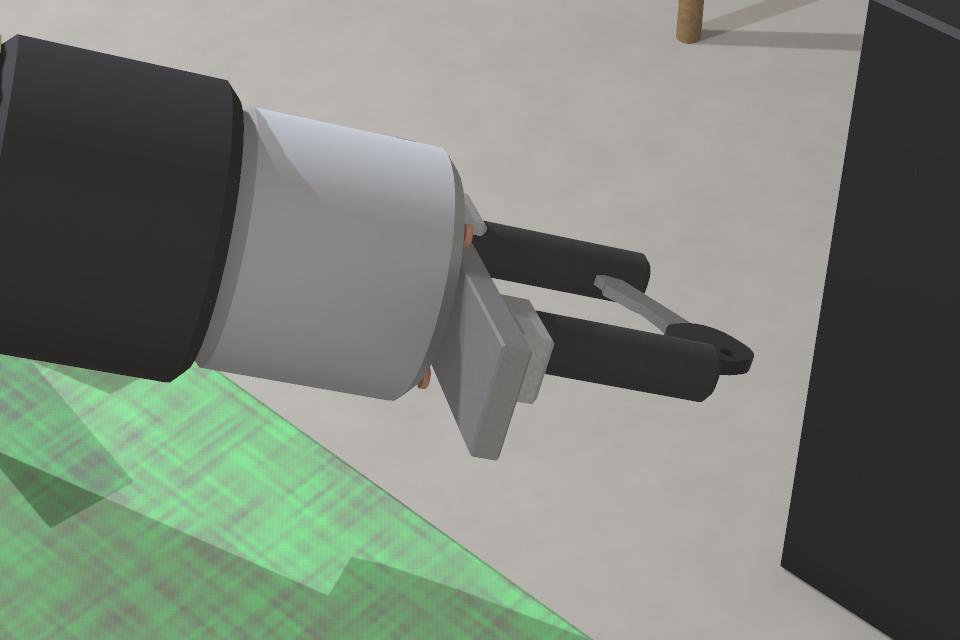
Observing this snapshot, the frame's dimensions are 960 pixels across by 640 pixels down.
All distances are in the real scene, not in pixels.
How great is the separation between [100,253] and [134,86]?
0.035 meters

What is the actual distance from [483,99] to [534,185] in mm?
154

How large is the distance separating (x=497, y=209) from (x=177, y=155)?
5.230ft

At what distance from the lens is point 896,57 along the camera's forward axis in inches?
48.47

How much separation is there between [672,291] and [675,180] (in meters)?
0.167

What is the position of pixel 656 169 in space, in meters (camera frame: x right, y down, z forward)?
(0.184, -0.156, 2.001)

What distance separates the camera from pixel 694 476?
169.9 cm

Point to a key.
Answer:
(677,326)

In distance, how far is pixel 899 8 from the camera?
1.210 meters

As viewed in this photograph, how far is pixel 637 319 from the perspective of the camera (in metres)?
1.842

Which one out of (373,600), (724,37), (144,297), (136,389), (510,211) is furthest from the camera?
(724,37)

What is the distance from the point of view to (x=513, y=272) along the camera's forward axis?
441mm

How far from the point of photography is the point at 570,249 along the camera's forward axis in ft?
1.455

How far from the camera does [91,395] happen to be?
60.7 centimetres

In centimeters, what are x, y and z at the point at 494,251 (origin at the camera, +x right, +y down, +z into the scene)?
(0.3, -1.6, 43.8)

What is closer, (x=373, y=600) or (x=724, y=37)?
(x=373, y=600)

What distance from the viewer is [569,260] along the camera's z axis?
1.453ft

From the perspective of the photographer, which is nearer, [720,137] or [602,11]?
[720,137]
